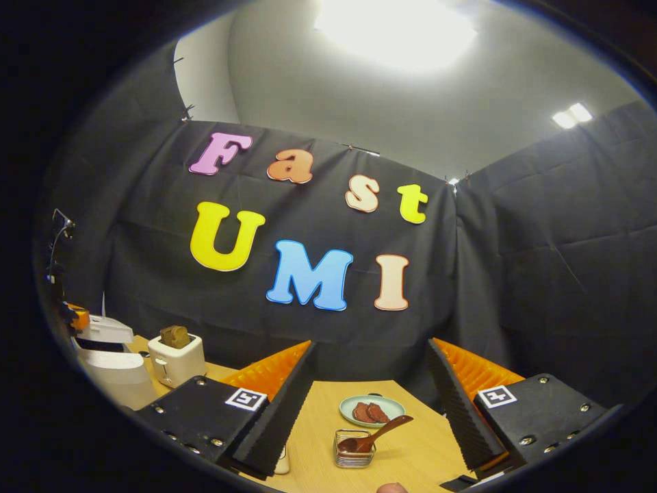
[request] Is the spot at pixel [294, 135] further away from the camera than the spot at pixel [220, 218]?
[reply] yes
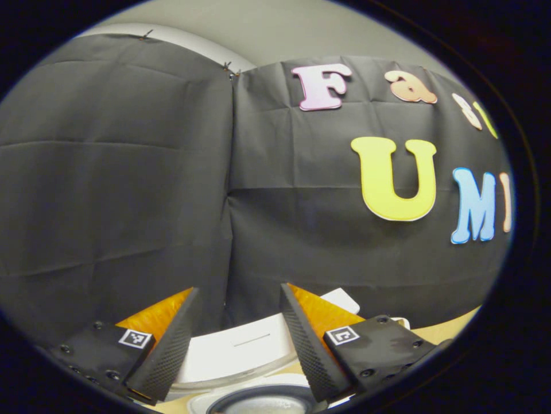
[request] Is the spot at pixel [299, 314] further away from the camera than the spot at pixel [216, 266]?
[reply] no
